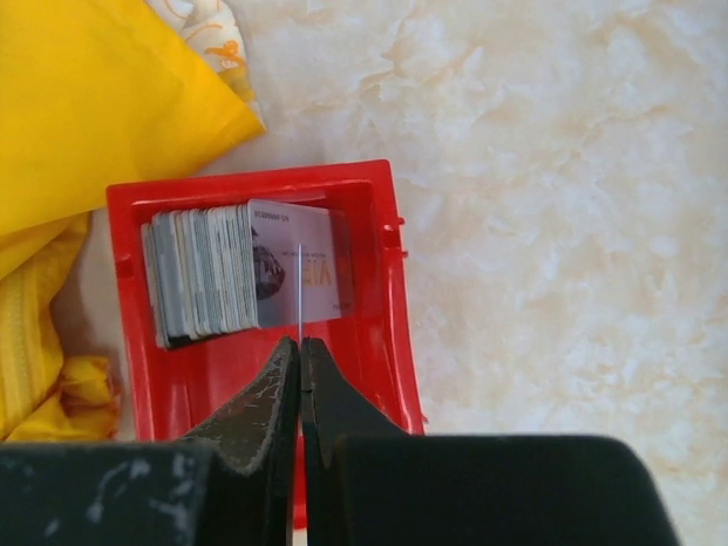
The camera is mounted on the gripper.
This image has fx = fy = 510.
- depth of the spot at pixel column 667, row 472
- 0.335 metres.
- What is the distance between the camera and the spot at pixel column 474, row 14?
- 0.309 metres.
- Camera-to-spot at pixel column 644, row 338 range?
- 0.331 metres.
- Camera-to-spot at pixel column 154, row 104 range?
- 0.234 metres.
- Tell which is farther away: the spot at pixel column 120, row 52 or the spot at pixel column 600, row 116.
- The spot at pixel column 600, row 116.
